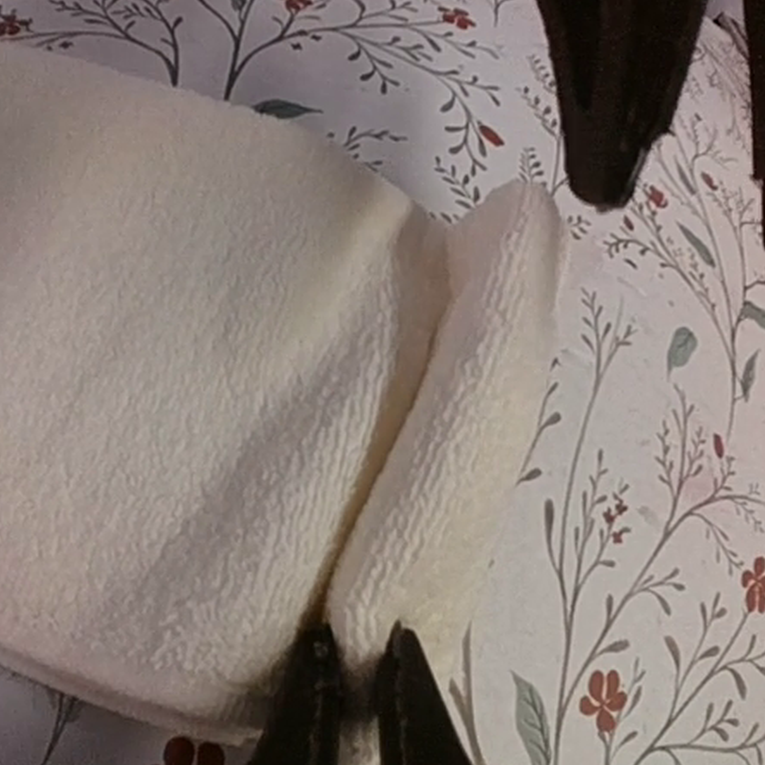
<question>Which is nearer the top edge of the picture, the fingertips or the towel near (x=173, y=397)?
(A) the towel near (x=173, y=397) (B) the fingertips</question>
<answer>(A) the towel near (x=173, y=397)</answer>
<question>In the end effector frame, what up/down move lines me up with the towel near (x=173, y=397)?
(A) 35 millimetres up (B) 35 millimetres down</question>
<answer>(A) 35 millimetres up</answer>
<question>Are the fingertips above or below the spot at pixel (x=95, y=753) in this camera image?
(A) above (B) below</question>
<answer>(A) above</answer>
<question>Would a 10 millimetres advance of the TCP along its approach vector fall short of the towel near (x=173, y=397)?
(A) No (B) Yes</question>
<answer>(B) Yes</answer>
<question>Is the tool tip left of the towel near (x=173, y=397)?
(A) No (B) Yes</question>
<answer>(A) No</answer>
